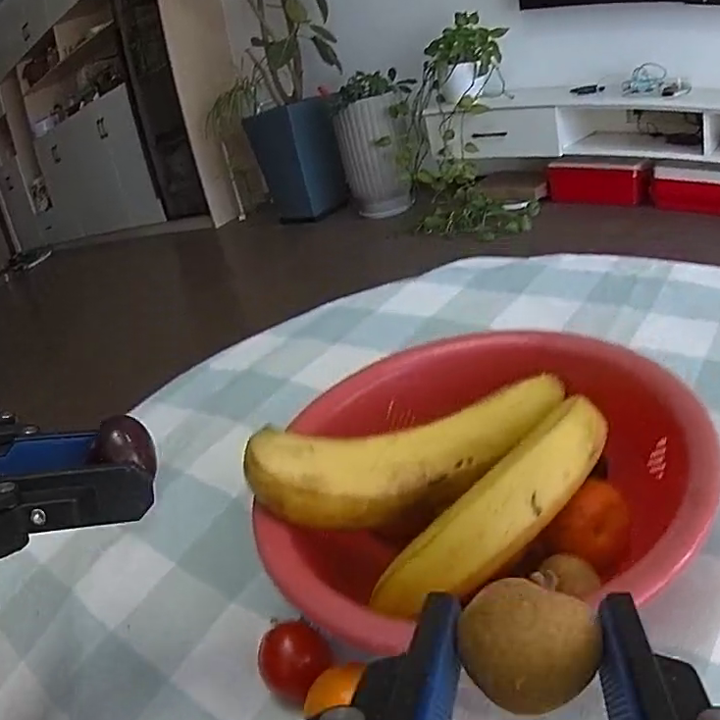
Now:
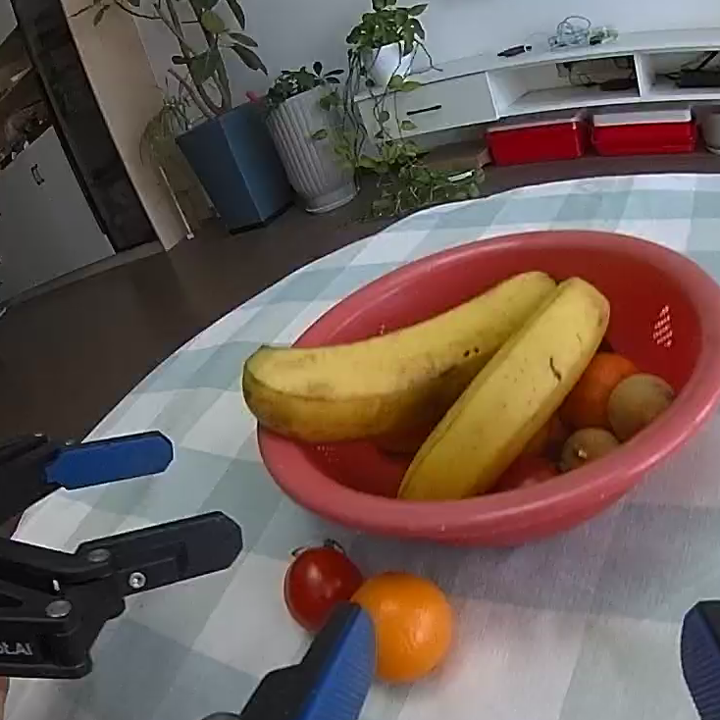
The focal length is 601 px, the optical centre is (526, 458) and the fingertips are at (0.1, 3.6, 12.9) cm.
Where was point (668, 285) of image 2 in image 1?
[667, 420]
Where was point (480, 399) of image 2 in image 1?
[459, 523]
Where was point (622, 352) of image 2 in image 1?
[612, 481]
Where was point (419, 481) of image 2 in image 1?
[391, 587]
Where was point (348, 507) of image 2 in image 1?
[320, 603]
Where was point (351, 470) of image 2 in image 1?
[334, 558]
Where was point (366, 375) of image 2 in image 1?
[358, 475]
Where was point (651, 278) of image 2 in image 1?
[653, 408]
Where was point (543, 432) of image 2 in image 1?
[517, 557]
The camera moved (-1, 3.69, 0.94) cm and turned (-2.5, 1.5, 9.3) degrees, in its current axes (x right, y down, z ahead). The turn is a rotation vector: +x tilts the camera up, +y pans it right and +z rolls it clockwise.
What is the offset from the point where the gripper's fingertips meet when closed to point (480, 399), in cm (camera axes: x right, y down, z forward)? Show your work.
Match in image 1: (459, 523)
Lens distortion: small
Without the rotation = (459, 523) rotated by (2.5, -1.5, -9.3) degrees = (453, 508)
Disparity in y = 508 - 399 = 109 px
Pixels from centre = 508 - 458 = 50 px
Depth = (focal length × move down - pixels from centre × move ahead) / disparity = (601 × 3.69 - 50 × 0.94) / 109 = (2217.69 - 47) / 109 = 2170.69 / 109 = 19.9 cm
Right of the camera = (x - centre x) × depth / focal length = (480 - 526) × 19.9 / 601 = -1.5 cm
Down from the camera = (y - centre y) × depth / focal length = (399 - 458) × 19.9 / 601 = -2.0 cm
From the fingertips = (right, down, depth) - fingertips = (-1.5, -2.0, 19.9) - (0.1, 3.6, 12.9) = (-1.6, -5.6, 7.0) cm
Is that point where the fingertips would close? no
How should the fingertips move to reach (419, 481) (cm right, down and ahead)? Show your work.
Match in image 1: (391, 587)
Lens distortion: small
Without the rotation = (391, 587) rotated by (2.5, -1.5, -9.3) degrees = (396, 582)
Disparity in y = 582 - 481 = 101 px
Pixels from centre = 582 - 458 = 124 px
Depth = (focal length × move down - pixels from centre × move ahead) / disparity = (601 × 3.69 - 124 × 0.94) / 101 = (2217.69 - 116.56) / 101 = 2101.13 / 101 = 20.8 cm
Right of the camera = (x - centre x) × depth / focal length = (419 - 526) × 20.8 / 601 = -3.7 cm
Down from the camera = (y - centre y) × depth / focal length = (481 - 458) × 20.8 / 601 = 0.8 cm
From the fingertips = (right, down, depth) - fingertips = (-3.7, 0.8, 20.8) - (0.1, 3.6, 12.9) = (-3.8, -2.8, 7.9) cm
Is that point where the fingertips would close? no
